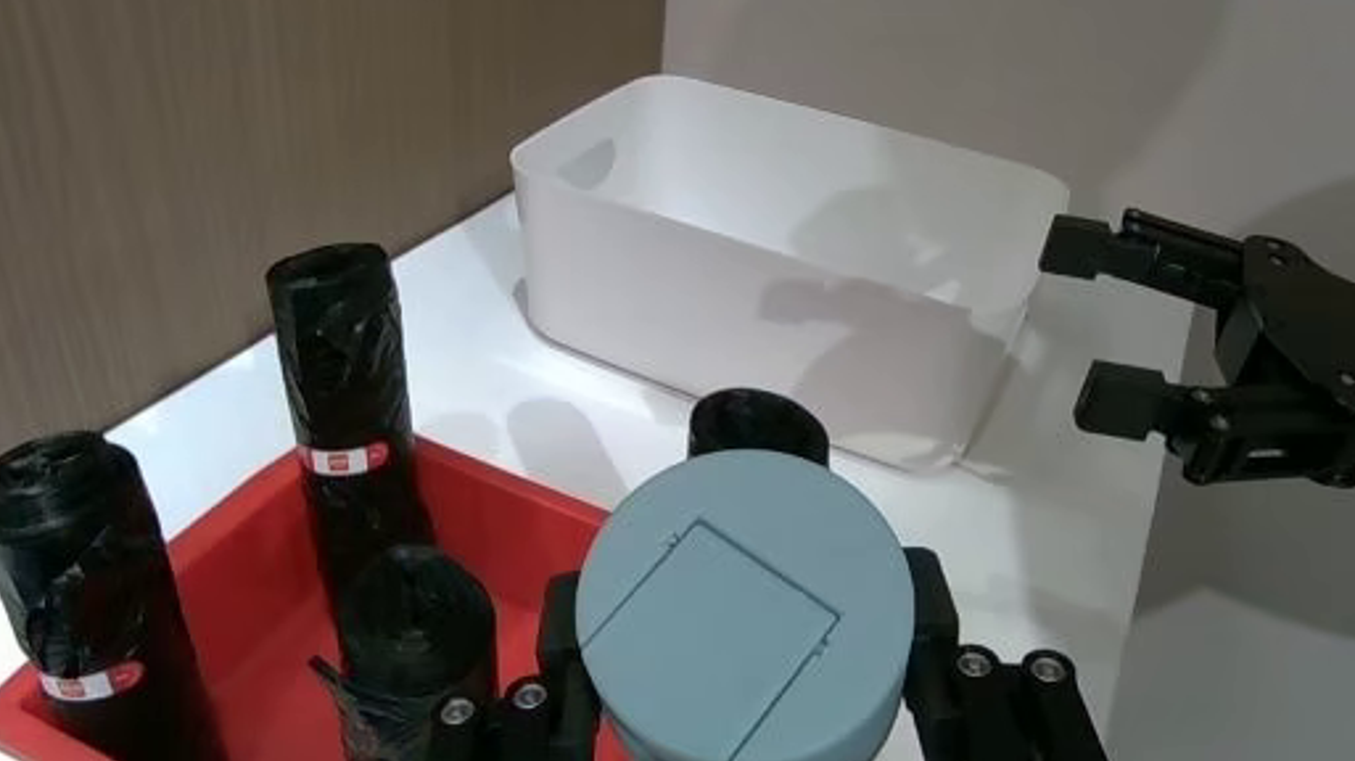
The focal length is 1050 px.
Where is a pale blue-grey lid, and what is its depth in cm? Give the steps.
Position in the image: (738, 632)
Opposite edges: (577, 634), (912, 634)
Size in pixels = 912 − 577 = 335 px
Physical size ≈ 5.1 cm
Depth = focal length × physical size ÷ size in pixels = 1050 × 5.1 ÷ 335 = 16.0 cm
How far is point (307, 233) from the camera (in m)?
0.629
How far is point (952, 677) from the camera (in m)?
0.157
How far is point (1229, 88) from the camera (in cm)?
75.8
